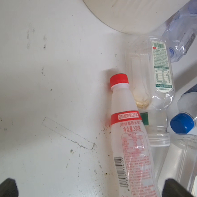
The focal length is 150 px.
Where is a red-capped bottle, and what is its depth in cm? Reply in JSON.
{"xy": [134, 154], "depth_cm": 19.2}
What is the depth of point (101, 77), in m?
0.260
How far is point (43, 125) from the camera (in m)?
0.217
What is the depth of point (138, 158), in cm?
19.0
